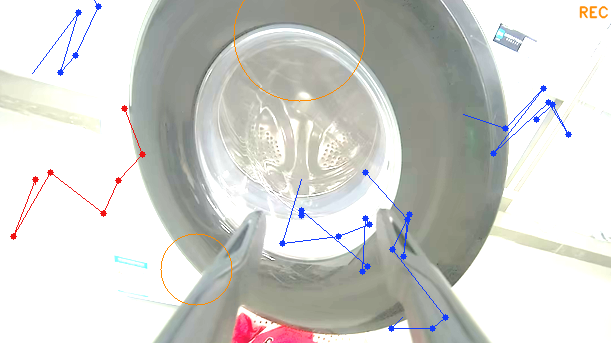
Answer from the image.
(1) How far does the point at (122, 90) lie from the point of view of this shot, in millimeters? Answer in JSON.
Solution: {"result_mm": 398}
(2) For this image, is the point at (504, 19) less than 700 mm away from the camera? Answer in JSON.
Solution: {"result": true}
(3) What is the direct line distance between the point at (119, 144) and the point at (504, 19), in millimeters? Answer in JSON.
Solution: {"result_mm": 592}
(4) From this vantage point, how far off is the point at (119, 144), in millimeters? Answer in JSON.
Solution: {"result_mm": 434}
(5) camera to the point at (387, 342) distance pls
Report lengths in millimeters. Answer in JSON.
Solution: {"result_mm": 661}
